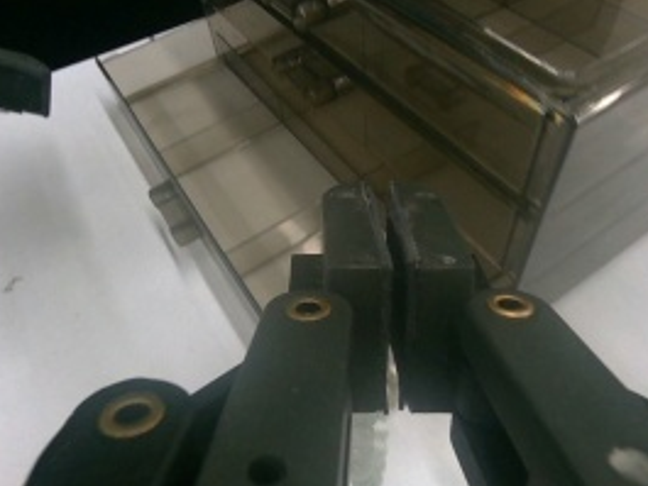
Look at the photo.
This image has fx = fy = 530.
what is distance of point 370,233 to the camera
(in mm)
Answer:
about 90 mm
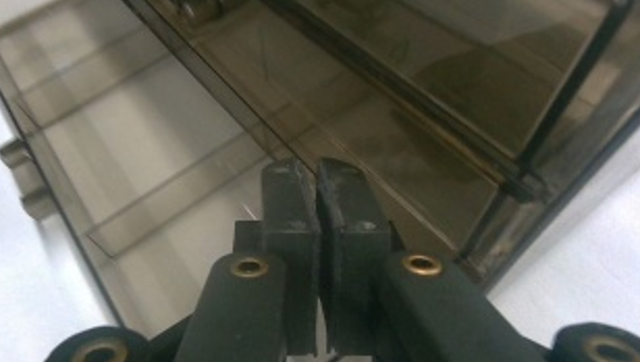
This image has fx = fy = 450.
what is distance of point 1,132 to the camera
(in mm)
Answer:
about 176 mm
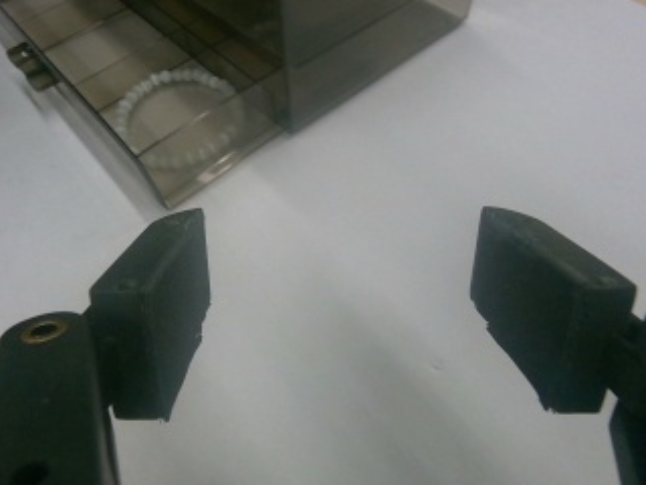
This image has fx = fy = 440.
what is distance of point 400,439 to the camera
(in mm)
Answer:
about 137 mm
